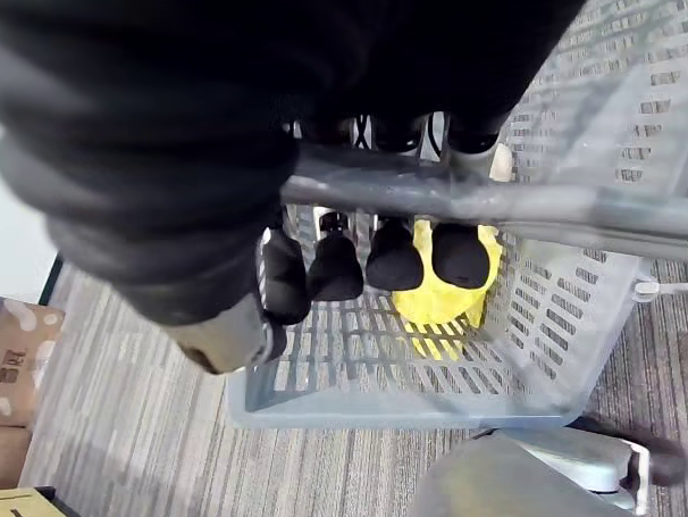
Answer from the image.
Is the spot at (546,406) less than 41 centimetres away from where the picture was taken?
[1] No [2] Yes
2
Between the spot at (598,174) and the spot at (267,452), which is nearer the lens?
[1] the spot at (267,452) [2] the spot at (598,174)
2
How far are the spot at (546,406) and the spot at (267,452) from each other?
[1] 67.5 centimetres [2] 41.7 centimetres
1
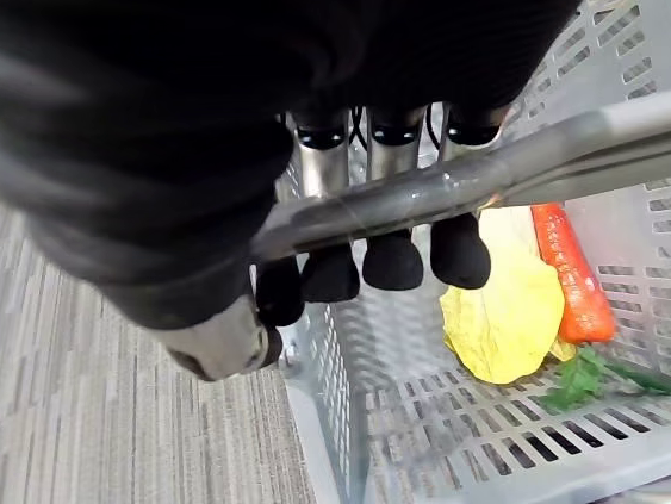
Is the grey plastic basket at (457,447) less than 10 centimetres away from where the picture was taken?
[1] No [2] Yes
1
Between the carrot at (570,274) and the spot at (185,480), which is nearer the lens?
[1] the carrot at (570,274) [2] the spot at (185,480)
1
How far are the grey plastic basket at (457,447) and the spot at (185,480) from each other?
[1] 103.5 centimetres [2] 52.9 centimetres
2
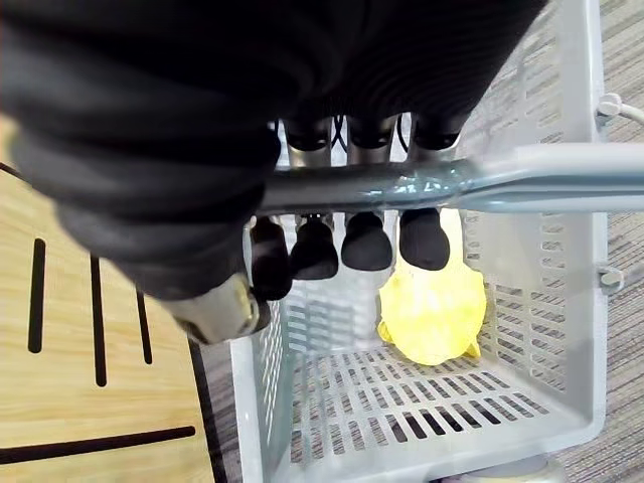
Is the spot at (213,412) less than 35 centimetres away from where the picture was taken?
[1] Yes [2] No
2
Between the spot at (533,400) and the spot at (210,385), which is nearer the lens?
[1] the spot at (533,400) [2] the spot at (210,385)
1
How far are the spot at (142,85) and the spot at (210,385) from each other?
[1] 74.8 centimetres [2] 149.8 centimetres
1
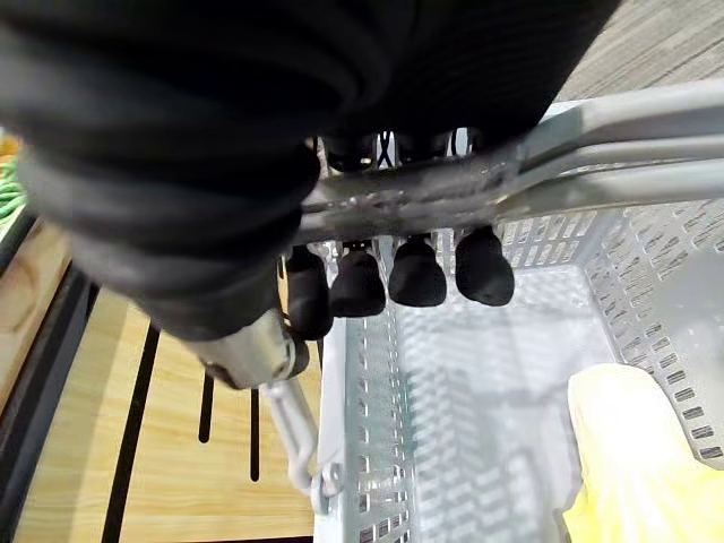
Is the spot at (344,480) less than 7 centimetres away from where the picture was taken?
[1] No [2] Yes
1
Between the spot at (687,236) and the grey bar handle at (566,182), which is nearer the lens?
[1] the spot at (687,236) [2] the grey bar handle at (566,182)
2
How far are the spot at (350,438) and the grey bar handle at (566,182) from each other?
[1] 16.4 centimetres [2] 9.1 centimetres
1
